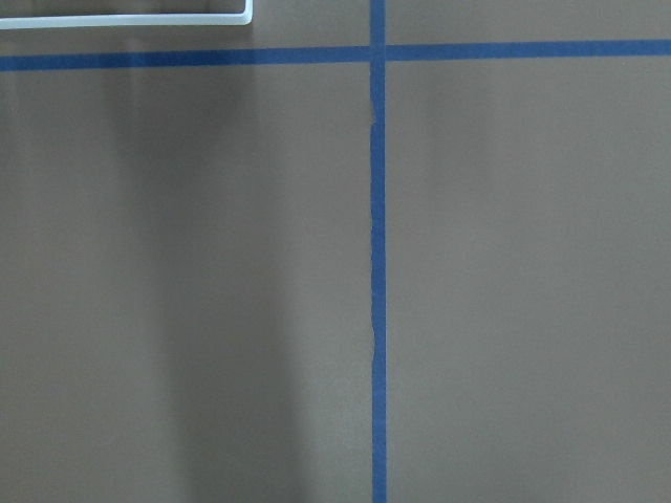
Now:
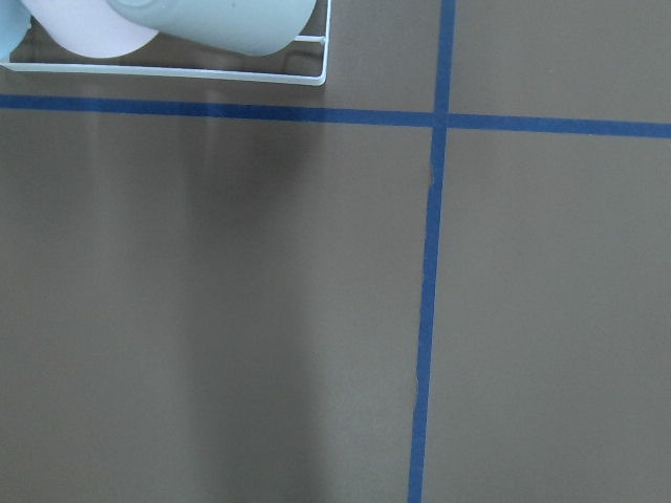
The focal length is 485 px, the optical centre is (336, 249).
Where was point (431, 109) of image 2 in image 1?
[367, 42]
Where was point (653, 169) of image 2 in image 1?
[607, 90]
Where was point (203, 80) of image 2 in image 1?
[123, 28]
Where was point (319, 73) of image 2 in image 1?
[243, 9]
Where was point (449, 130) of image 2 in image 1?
[387, 63]
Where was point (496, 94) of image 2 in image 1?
[435, 21]
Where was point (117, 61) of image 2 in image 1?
[30, 12]
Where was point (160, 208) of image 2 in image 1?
[90, 168]
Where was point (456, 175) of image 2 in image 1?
[399, 111]
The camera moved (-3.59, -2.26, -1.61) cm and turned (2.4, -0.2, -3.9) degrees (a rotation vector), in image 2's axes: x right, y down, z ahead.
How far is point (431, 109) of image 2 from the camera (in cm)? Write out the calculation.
Match in image 1: (367, 42)
Lens distortion: small
Without the rotation = (367, 42) rotated by (-2.4, 0.2, 3.9) degrees = (381, 68)
Shift in x = 381 - 431 = -50 px
Pixels from centre = 381 - 336 = 45 px
Depth = (focal length * move right - pixels from centre * move ahead) / shift = (485 * (-3.59) - 45 * (-1.61)) / (-50) = (-1741.15 - (-72.45)) / (-50) = -1668.7 / (-50) = 33.4 cm
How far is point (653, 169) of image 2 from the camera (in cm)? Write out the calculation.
Match in image 1: (607, 90)
Lens distortion: small
Without the rotation = (607, 90) rotated by (-2.4, 0.2, 3.9) degrees = (615, 130)
Shift in y = 130 - 169 = -39 px
Pixels from centre = 130 - 249 = -119 px
Depth = (focal length * move down - pixels from centre * move ahead) / shift = (485 * (-2.26) - (-119) * (-1.61)) / (-39) = (-1096.1 - 191.59) / (-39) = -1287.69 / (-39) = 33.0 cm
